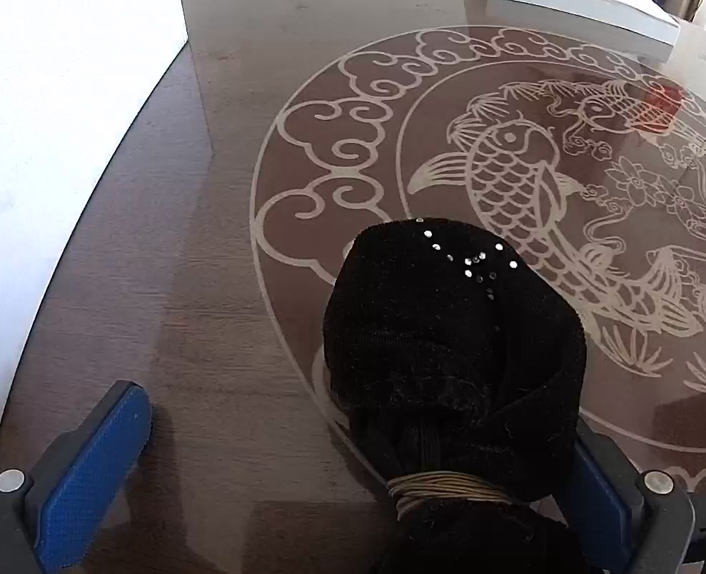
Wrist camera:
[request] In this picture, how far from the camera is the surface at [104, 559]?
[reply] 3.5 in
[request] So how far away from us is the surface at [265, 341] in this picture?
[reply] 5.0 in
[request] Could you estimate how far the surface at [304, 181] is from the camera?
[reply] 6.4 in
